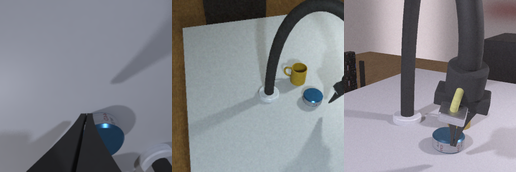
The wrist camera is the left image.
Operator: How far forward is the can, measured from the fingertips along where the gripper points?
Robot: ~31 mm.
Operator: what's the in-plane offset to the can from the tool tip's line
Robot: Right by 32 mm and down by 40 mm.
